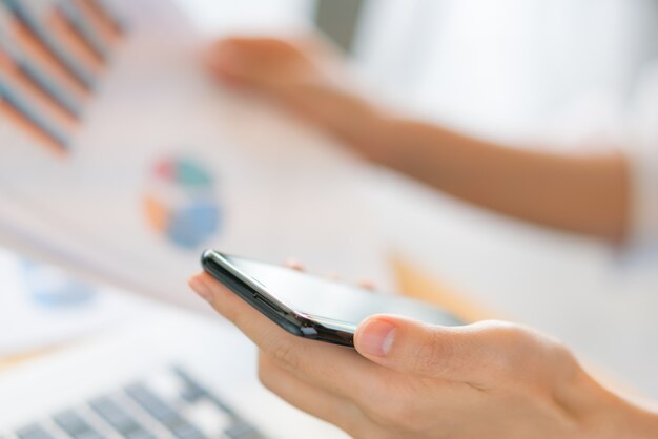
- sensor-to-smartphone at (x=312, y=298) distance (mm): 461
